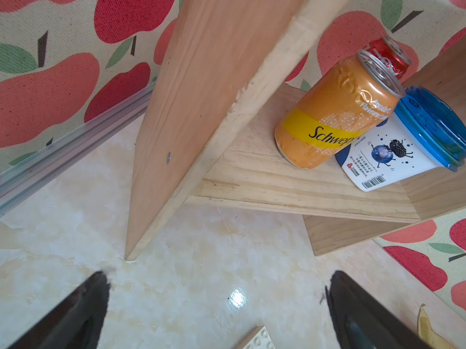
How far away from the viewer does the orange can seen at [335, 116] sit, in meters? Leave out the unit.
0.212
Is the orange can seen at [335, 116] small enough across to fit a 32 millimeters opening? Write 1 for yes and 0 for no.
0
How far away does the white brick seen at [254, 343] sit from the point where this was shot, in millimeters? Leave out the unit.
336
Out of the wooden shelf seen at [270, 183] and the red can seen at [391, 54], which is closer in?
wooden shelf
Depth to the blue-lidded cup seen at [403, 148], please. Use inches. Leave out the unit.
10.1
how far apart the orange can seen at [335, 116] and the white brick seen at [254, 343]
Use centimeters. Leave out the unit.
32.1
